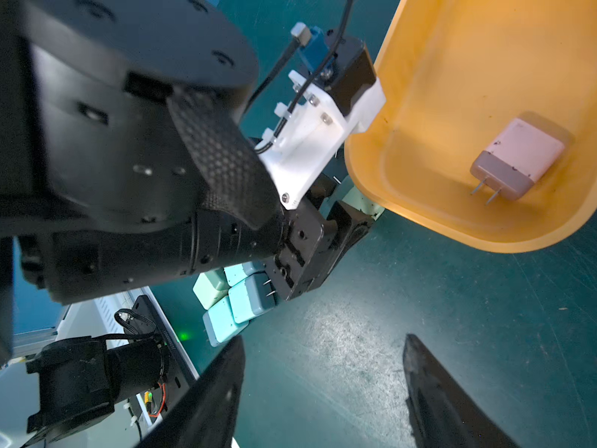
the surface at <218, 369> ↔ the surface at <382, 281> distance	19.5 centimetres
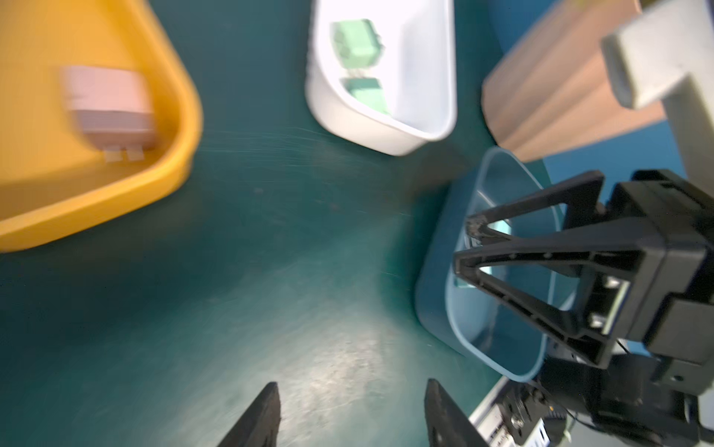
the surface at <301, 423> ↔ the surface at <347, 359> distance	6.3 centimetres
